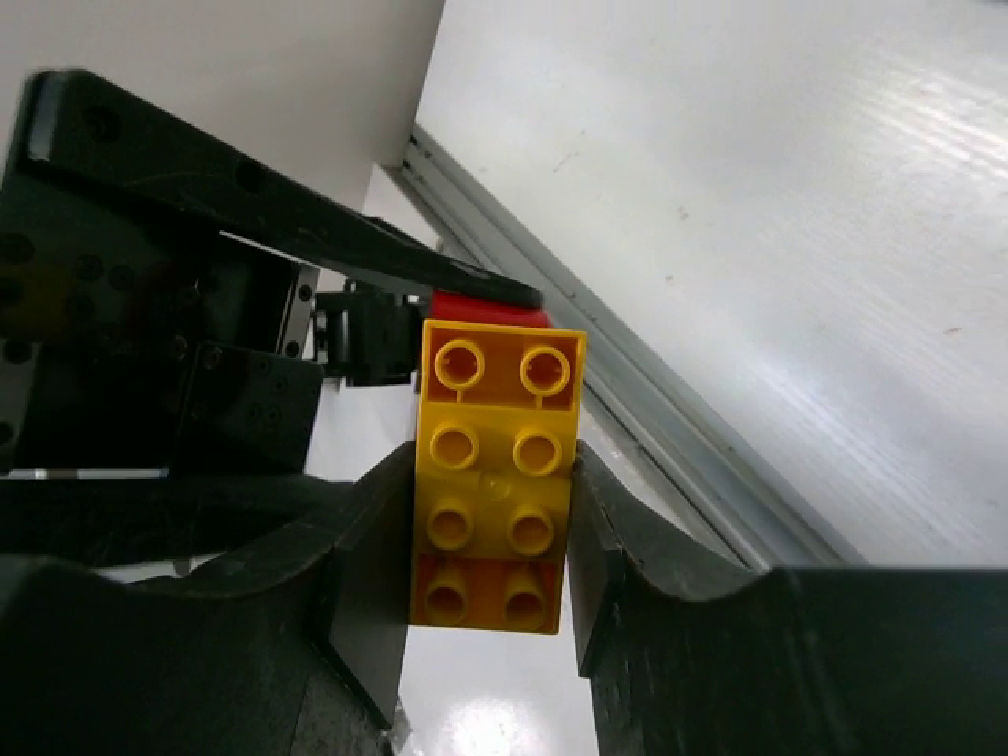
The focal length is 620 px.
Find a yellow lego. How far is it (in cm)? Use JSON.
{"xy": [501, 385], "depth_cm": 12.1}
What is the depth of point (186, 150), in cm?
14.4
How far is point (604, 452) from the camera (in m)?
0.431
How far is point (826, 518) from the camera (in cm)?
31.4
